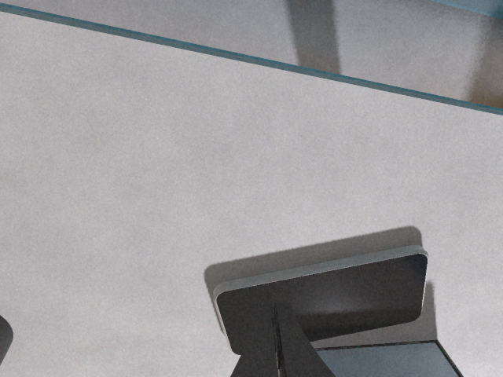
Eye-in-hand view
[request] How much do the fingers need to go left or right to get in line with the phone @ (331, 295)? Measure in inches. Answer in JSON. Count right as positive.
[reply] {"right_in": 1.8}
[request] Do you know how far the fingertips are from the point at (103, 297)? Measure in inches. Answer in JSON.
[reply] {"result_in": 4.9}
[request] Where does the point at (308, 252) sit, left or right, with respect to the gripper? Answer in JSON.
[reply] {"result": "right"}
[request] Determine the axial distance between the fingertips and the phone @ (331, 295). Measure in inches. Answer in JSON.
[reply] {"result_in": 2.1}
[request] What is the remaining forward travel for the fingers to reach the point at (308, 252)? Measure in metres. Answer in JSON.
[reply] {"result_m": 0.060}
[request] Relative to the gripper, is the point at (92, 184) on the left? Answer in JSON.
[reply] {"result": true}
